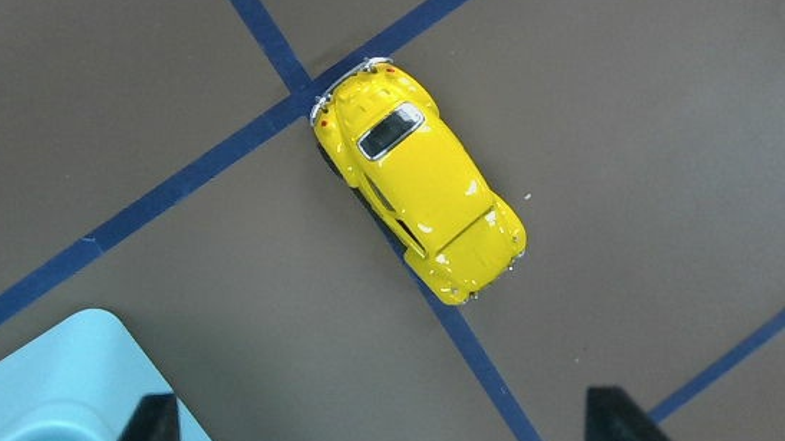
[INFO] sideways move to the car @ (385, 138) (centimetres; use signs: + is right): +0.9
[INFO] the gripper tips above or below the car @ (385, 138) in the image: below
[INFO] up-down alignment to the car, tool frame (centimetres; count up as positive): +5.7
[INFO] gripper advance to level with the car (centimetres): 9.1
